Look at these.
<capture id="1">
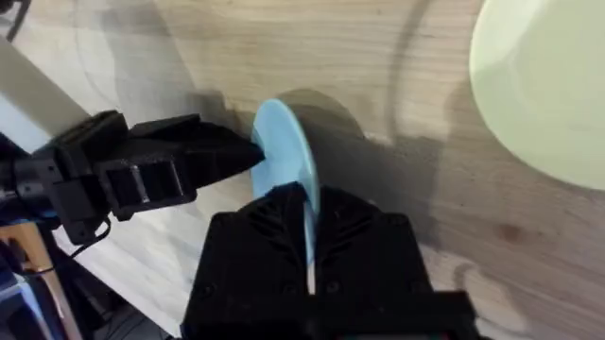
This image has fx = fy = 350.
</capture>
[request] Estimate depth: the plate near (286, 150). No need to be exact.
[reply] around 22 cm
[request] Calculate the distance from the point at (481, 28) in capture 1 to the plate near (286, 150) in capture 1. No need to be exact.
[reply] around 12 cm
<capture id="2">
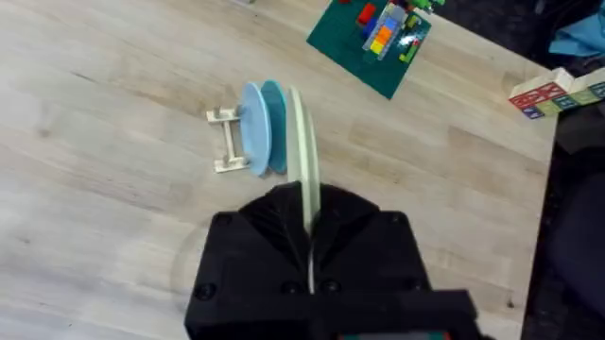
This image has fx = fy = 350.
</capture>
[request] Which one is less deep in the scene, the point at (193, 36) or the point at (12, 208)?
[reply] the point at (12, 208)
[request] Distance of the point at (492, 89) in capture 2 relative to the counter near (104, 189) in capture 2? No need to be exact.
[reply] around 63 cm
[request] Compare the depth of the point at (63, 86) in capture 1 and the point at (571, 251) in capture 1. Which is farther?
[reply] the point at (63, 86) in capture 1
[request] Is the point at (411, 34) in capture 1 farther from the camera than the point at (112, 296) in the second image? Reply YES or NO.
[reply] NO
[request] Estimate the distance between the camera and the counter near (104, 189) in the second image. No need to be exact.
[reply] around 43 cm
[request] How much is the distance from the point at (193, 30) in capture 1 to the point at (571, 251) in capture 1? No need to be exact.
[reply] around 28 cm
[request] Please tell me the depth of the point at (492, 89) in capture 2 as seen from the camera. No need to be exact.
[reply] around 61 cm
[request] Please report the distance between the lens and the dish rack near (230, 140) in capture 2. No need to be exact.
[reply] around 47 cm
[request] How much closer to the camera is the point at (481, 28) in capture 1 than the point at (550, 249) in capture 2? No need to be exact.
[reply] 88 cm
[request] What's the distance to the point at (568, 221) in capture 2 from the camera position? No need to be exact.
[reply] around 102 cm
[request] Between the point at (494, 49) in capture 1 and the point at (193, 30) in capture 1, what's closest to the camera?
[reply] the point at (494, 49) in capture 1
